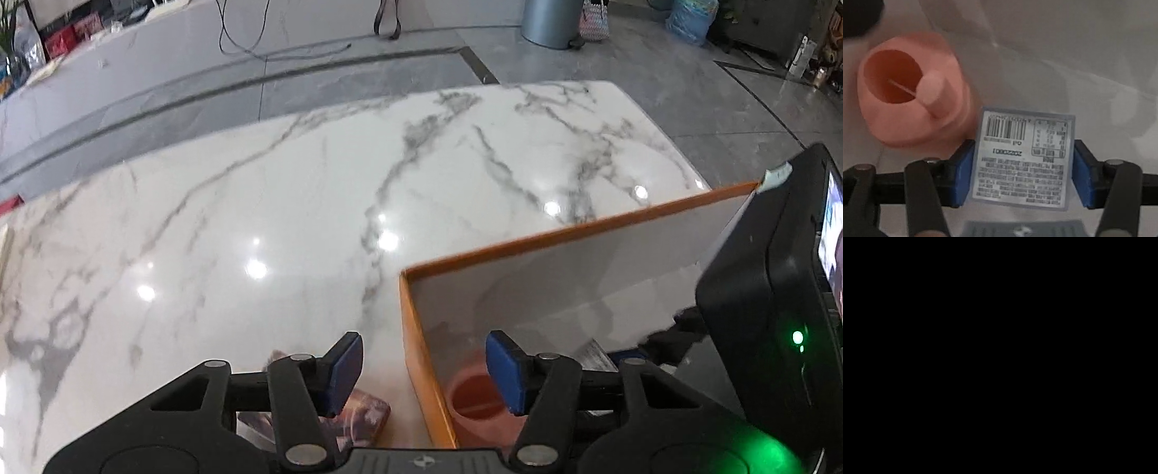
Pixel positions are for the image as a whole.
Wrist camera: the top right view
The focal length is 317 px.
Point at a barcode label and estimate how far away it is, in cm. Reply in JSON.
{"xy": [1024, 160], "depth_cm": 12.5}
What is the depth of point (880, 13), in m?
0.096
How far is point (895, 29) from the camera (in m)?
0.163
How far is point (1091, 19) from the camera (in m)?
0.143
